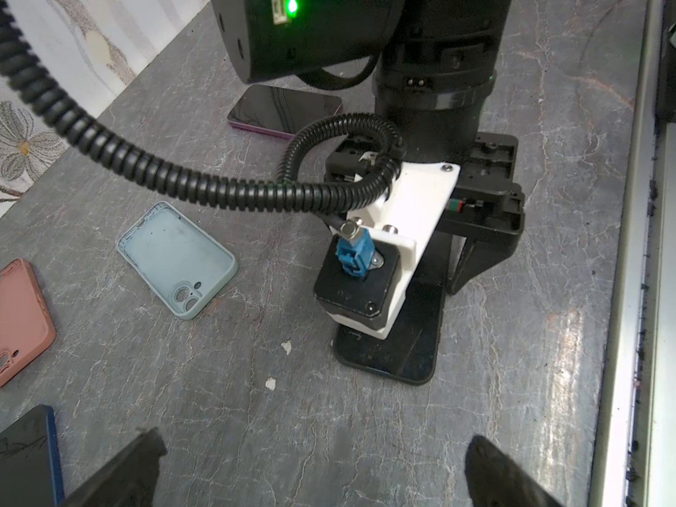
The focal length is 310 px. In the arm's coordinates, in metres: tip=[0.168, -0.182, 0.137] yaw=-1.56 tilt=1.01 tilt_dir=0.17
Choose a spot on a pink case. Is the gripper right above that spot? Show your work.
Pink case: at (11, 320)
Where the gripper would land: (357, 454)
Gap right in the picture: about -0.376 m
Gap up in the picture: about 0.123 m
Picture right, in the arm's axes = (cos(yaw), sin(yaw)) = (cos(-1.56), sin(-1.56)) = (0.011, -1.000)
Picture up, in the arm's axes = (-sin(yaw), cos(yaw)) = (1.000, 0.011)
Move = gap right * picture right + gap up * picture up = -0.376 * (0.011, -1.000) + 0.123 * (1.000, 0.011) = (0.119, 0.377) m
New position = tip + move = (0.168, -0.182) + (0.119, 0.377) = (0.287, 0.195) m
Length of the move = sqrt(0.119^2 + 0.377^2) = 0.395 m
Lined up (within 0.02 m)? 0.395 >= 0.02, so no
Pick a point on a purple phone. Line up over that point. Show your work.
Purple phone: at (272, 111)
Where the gripper would land: (357, 454)
Gap right in the picture: about -0.079 m
Gap up in the picture: about 0.359 m
Picture right, in the arm's axes = (cos(yaw), sin(yaw)) = (cos(-1.56), sin(-1.56)) = (0.011, -1.000)
Picture up, in the arm's axes = (-sin(yaw), cos(yaw)) = (1.000, 0.011)
Move = gap right * picture right + gap up * picture up = -0.079 * (0.011, -1.000) + 0.359 * (1.000, 0.011) = (0.358, 0.083) m
New position = tip + move = (0.168, -0.182) + (0.358, 0.083) = (0.526, -0.099) m
Length of the move = sqrt(0.358^2 + 0.083^2) = 0.367 m
Lined up before the move (within 0.02 m)? 0.367 >= 0.02, so no
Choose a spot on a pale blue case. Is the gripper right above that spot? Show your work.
Pale blue case: at (181, 261)
Where the gripper would land: (357, 454)
Gap right in the picture: about -0.172 m
Gap up in the picture: about 0.166 m
Picture right, in the arm's axes = (cos(yaw), sin(yaw)) = (cos(-1.56), sin(-1.56)) = (0.011, -1.000)
Picture up, in the arm's axes = (-sin(yaw), cos(yaw)) = (1.000, 0.011)
Move = gap right * picture right + gap up * picture up = -0.172 * (0.011, -1.000) + 0.166 * (1.000, 0.011) = (0.164, 0.174) m
New position = tip + move = (0.168, -0.182) + (0.164, 0.174) = (0.332, -0.008) m
Length of the move = sqrt(0.164^2 + 0.174^2) = 0.239 m
Lined up (within 0.02 m)? 0.239 >= 0.02, so no
